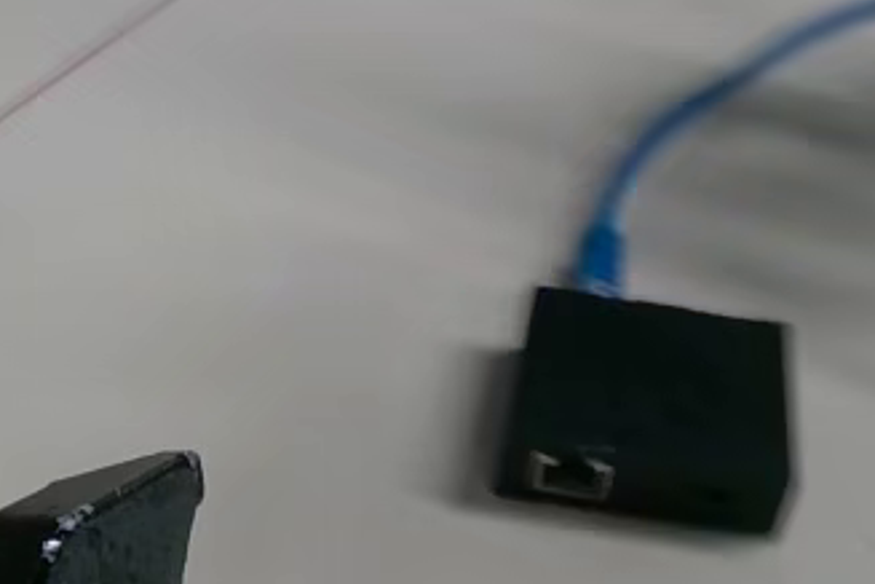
The width of the small black box located at (x=646, y=413) is 5.0 cm.
Relative to the camera, the small black box located at (x=646, y=413) sits at a depth of 19.6 cm.
